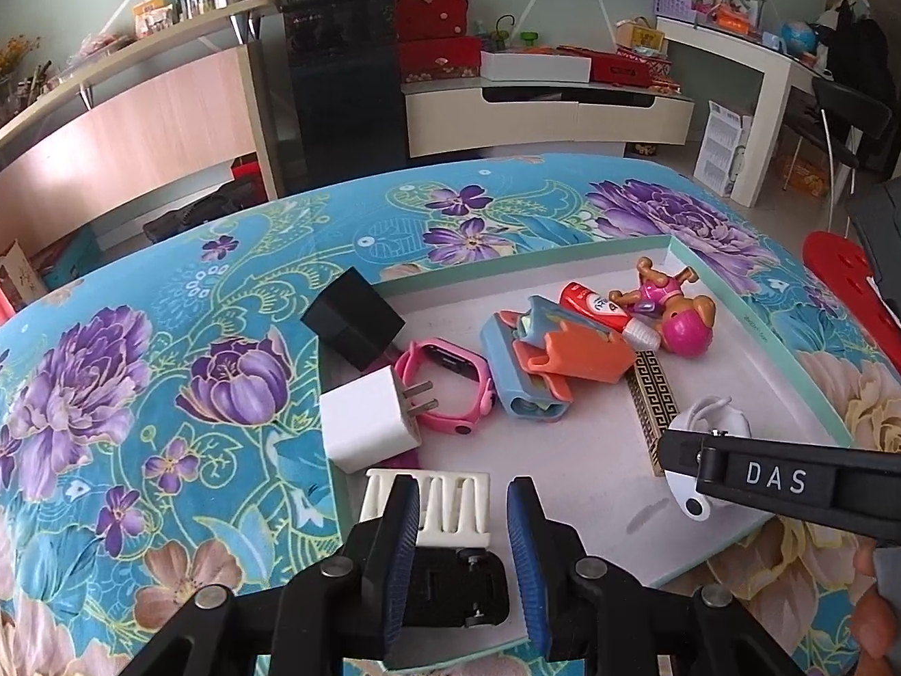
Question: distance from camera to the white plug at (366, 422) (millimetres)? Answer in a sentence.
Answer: The camera sees the white plug at (366, 422) at a depth of 194 mm.

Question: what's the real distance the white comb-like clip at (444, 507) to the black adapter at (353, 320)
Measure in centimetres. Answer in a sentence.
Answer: As the crow flies, the white comb-like clip at (444, 507) to the black adapter at (353, 320) is 12.5 cm.

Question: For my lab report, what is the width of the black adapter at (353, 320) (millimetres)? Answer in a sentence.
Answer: The width of the black adapter at (353, 320) is 51 mm.

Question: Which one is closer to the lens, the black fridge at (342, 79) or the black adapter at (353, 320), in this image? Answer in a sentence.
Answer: Comparing the black fridge at (342, 79) and the black adapter at (353, 320), the smaller distance from the camera belongs to the black adapter.

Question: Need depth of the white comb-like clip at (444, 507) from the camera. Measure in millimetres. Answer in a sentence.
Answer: From the lens, the white comb-like clip at (444, 507) is about 156 mm away.

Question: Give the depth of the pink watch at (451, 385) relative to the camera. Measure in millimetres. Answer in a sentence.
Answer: From where the picture was taken, the pink watch at (451, 385) is about 252 mm away.

